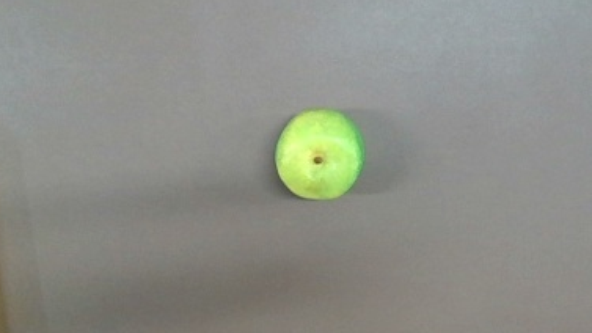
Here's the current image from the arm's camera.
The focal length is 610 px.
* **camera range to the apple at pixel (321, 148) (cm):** 52.1
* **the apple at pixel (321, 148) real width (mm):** 76
